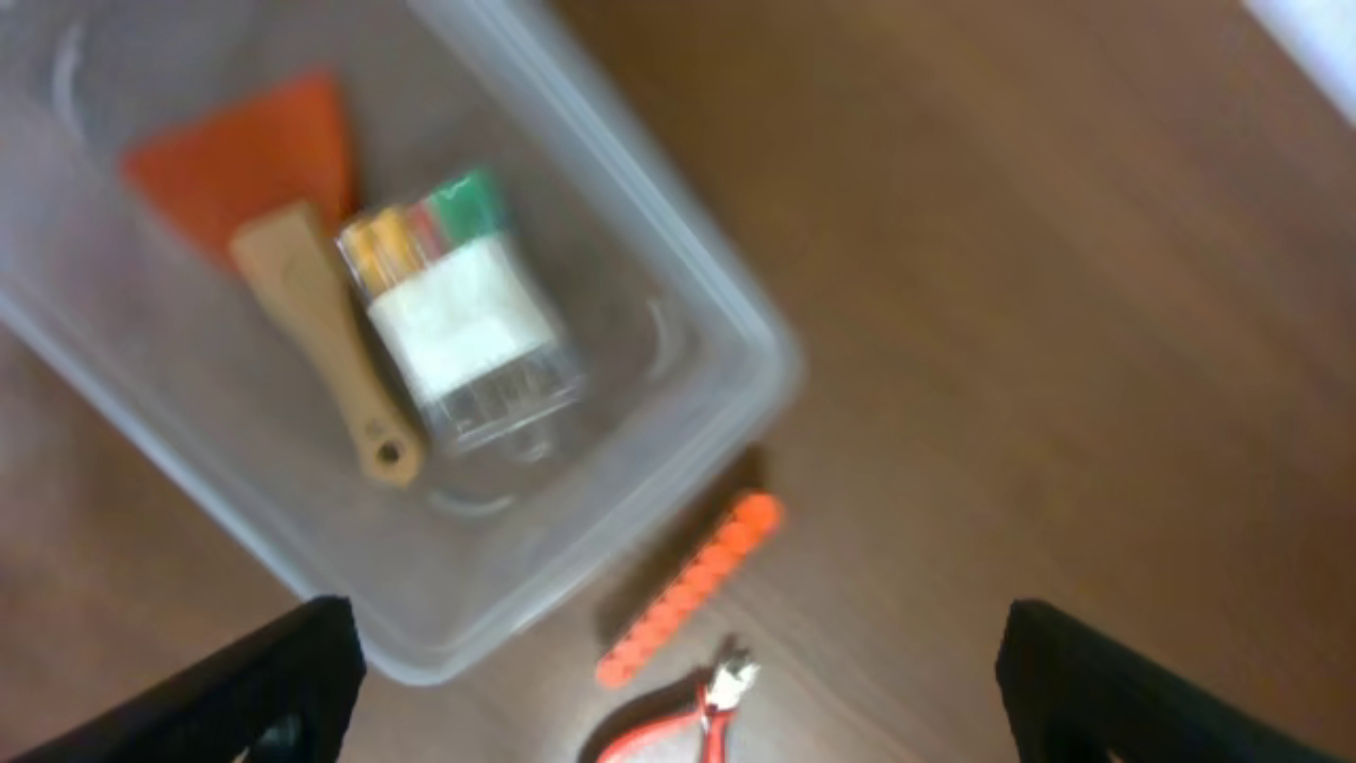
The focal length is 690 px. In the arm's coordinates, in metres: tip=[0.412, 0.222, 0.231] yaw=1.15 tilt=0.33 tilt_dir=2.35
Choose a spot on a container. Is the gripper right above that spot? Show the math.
Container: pixel (454, 554)
Spot straight below the gripper: (612, 391)
Error right in the image ≈ -0.077 m
Error up in the image ≈ -0.079 m
Image right, in the arm's axes = (cos(yaw), sin(yaw)) = (cos(1.15), sin(1.15)) = (0.408, 0.913)
Image up, in the arm's axes = (-sin(yaw), cos(yaw)) = (-0.913, 0.408)
Move = error right * image right + error up * image up = -0.077 * (0.408, 0.913) + (-0.079) * (-0.913, 0.408) = (0.041, -0.103) m
Target = tip + move = (0.412, 0.222) + (0.041, -0.103) = (0.453, 0.119) m
Distance to move = sqrt(0.041^2 + (-0.103)^2) = 0.111 m
Lined up (within 0.02 m)? 0.111 >= 0.02, so no
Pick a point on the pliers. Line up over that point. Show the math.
Pliers: pixel (717, 698)
Spot straight below the gripper: (612, 391)
Error right in the image ≈ 0.054 m
Error up in the image ≈ -0.162 m
Image right, in the arm's axes = (cos(yaw), sin(yaw)) = (cos(1.15), sin(1.15)) = (0.408, 0.913)
Image up, in the arm's axes = (-sin(yaw), cos(yaw)) = (-0.913, 0.408)
Move = error right * image right + error up * image up = 0.054 * (0.408, 0.913) + (-0.162) * (-0.913, 0.408) = (0.170, -0.017) m
Target = tip + move = (0.412, 0.222) + (0.170, -0.017) = (0.582, 0.205) m
Distance to move = sqrt(0.170^2 + (-0.017)^2) = 0.171 m
Lined up to begin with (within 0.02 m)? 0.171 >= 0.02, so no
